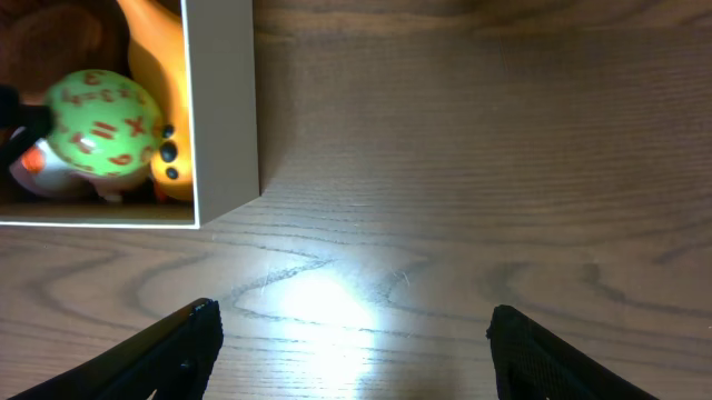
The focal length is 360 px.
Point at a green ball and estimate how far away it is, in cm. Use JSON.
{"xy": [105, 135], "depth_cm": 20.4}
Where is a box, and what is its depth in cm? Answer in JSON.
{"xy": [218, 18], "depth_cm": 22.5}
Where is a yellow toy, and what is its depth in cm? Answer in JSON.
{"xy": [157, 50], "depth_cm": 23.2}
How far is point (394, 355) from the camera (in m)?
0.322
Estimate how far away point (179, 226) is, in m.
0.209
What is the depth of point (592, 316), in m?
0.300
